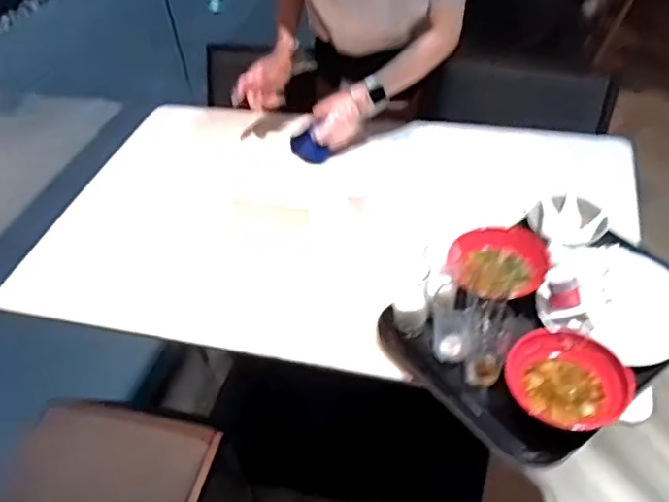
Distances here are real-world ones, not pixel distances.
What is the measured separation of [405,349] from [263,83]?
0.800m

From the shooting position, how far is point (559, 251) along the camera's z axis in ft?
3.220

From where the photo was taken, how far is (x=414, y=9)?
4.159ft

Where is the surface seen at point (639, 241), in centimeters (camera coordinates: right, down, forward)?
(57.6, -1.3, 109.6)

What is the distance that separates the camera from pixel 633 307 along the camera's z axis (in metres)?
0.926

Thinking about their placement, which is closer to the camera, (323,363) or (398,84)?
(323,363)

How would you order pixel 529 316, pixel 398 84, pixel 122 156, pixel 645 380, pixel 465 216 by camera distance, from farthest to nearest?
pixel 122 156
pixel 398 84
pixel 465 216
pixel 529 316
pixel 645 380

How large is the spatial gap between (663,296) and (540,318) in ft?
0.657

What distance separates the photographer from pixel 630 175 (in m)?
1.206

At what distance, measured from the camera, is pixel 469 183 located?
4.069ft

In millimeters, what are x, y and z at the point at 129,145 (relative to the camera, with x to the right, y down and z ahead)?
(-554, -277, 1619)

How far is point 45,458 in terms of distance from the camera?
1209 millimetres

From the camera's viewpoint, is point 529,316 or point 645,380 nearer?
point 645,380

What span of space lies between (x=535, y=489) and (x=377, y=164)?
0.942 m

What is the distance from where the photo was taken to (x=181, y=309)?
3.671 feet

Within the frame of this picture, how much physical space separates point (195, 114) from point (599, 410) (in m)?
1.343

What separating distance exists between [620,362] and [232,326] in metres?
0.657

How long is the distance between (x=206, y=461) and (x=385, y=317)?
544mm

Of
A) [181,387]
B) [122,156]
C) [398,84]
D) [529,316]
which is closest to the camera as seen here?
[529,316]

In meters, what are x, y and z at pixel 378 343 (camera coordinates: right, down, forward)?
(0.076, 0.162, 0.980)

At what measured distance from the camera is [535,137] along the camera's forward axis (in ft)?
4.474

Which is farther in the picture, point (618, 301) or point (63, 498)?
point (63, 498)

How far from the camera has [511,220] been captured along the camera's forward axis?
1.165 meters
